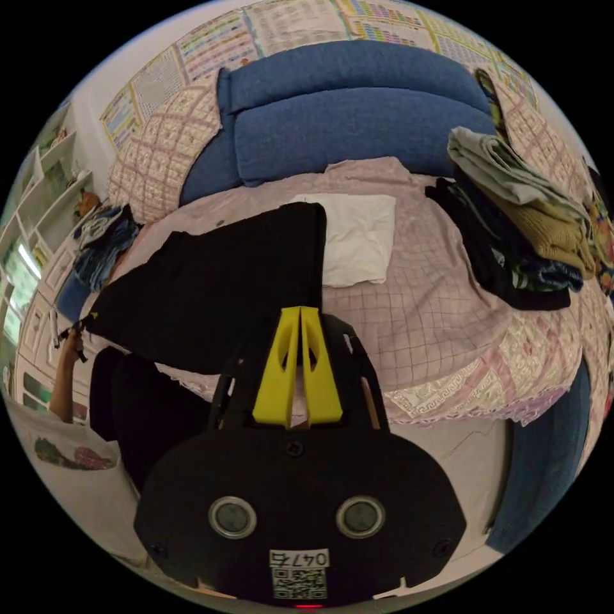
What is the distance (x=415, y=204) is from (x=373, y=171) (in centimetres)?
25.3

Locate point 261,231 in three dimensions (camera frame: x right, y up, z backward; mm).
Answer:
(-127, 218, -444)

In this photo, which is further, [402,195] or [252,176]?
[252,176]

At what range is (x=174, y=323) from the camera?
415 mm

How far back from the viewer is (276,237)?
0.421 metres

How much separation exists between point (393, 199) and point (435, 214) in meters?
0.158

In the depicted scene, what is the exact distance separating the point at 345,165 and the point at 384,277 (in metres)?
0.669

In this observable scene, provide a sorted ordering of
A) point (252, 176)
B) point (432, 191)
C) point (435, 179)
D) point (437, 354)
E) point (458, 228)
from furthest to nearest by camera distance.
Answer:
point (252, 176), point (435, 179), point (432, 191), point (458, 228), point (437, 354)

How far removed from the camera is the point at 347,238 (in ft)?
1.383

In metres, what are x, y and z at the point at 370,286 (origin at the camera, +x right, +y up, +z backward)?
(0.127, 0.056, -0.362)

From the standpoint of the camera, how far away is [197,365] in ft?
1.156

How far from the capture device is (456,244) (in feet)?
1.167

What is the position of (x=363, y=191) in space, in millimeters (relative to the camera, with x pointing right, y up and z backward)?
(215, 485, -605)

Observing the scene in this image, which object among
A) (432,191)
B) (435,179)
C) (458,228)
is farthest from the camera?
(435,179)

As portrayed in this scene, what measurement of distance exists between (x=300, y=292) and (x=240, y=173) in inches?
37.61

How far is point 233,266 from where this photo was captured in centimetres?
44.0

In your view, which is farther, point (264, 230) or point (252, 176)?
point (252, 176)

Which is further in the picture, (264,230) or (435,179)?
(435,179)

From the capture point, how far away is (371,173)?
604 millimetres

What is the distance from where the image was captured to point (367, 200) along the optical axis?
1.753ft

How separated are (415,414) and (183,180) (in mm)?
1527

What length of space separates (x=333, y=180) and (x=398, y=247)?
512 mm

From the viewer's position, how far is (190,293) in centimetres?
44.9
